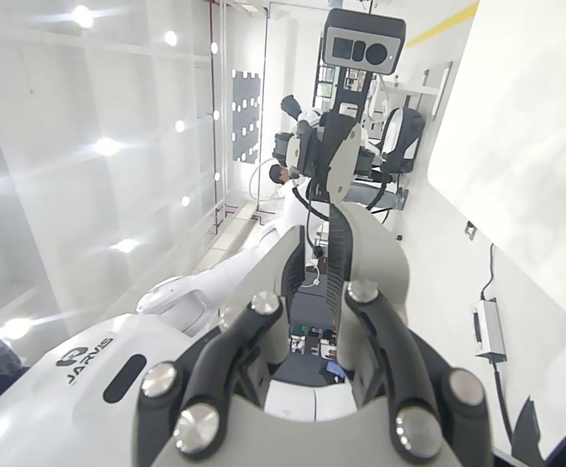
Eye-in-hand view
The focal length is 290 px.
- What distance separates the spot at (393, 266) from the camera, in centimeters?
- approximately 9.3 centimeters
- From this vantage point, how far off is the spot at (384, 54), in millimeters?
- approximately 230 millimeters
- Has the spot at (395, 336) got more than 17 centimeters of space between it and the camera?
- nope
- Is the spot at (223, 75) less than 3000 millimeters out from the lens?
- nope
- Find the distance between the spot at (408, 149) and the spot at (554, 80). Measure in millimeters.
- approximately 2897 millimeters
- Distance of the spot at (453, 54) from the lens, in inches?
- approximately 88.9 inches
